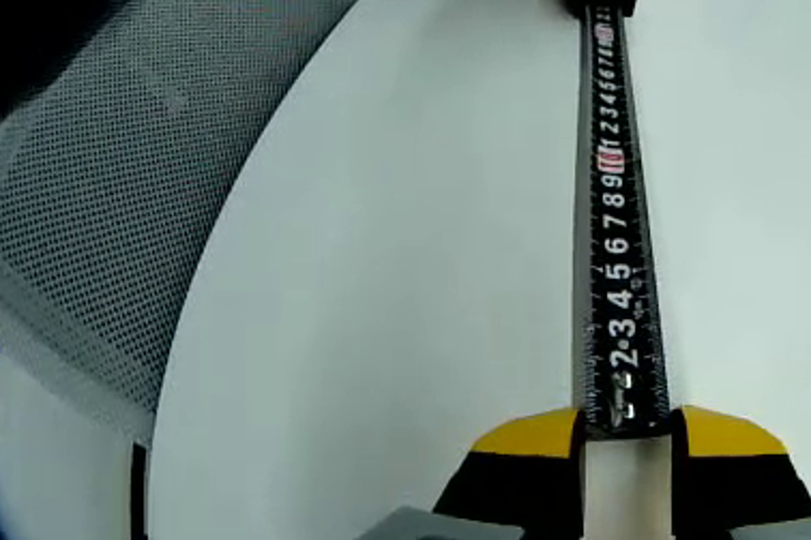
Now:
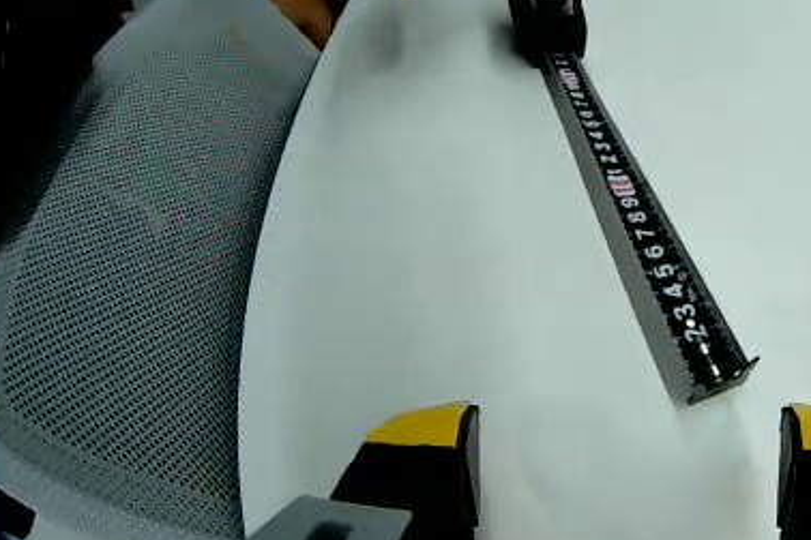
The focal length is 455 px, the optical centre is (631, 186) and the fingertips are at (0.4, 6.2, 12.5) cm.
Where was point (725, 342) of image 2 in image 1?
[654, 381]
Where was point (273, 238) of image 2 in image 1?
[272, 140]
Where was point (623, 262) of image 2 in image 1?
[580, 249]
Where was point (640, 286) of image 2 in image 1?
[584, 282]
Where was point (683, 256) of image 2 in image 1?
[647, 259]
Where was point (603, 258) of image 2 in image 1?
[565, 239]
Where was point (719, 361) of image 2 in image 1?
[638, 402]
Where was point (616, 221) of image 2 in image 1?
[587, 200]
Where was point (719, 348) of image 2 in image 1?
[645, 386]
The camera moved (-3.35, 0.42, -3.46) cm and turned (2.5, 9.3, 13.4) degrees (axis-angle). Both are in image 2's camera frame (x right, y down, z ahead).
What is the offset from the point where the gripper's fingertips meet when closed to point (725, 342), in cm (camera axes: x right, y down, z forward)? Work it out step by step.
Match in image 1: (654, 381)
Lens distortion: small
With the camera's turn undone = (654, 381) rotated by (-2.5, -9.3, -13.4) degrees = (628, 402)
Parallax in x = 628 − 725 = -97 px
Pixels from centre = 628 − 631 = -3 px
Depth = (focal length × move right − pixels from centre × move ahead) ÷ parallax = (455 × (-3.35) − (-3) × (-3.46)) ÷ (-97) = (-1524.25 − 10.38) ÷ (-97) = -1534.63 ÷ (-97) = 15.8 cm
Right of the camera ≈ 3.5 cm
Down from the camera ≈ 5.7 cm
Offset = (right, down, depth) − fingertips = (3.5, 5.7, 15.8) − (0.4, 6.2, 12.5) = (3.1, -0.5, 3.3) cm
If I closed now, would that point be between the fingertips? no
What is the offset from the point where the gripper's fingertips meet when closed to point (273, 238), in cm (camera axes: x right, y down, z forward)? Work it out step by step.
Match in image 1: (272, 140)
Lens distortion: too large to triangulate
Depth ≈ 20.5 cm
Right of the camera ≈ -21.0 cm
Down from the camera ≈ 3.1 cm
Offset = (right, down, depth) − fingertips = (-21.0, 3.1, 20.5) − (0.4, 6.2, 12.5) = (-21.4, -3.1, 8.0) cm
If I closed now, would that point be between the fingertips? no
